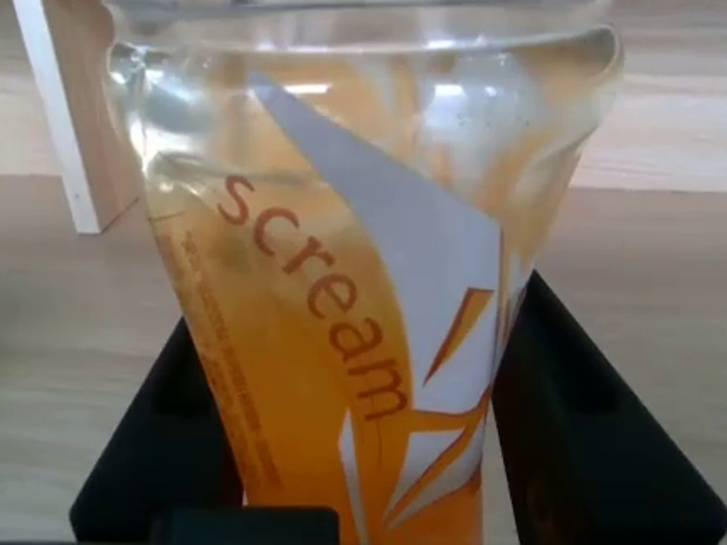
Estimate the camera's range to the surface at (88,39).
about 0.343m
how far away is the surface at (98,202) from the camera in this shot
about 0.366m
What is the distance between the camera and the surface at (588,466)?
about 0.072m
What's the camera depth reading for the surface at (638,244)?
about 0.349m
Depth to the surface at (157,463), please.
about 0.071m
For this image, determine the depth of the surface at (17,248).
about 0.348m
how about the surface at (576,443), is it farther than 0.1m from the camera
no
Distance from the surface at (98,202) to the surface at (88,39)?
about 0.107m
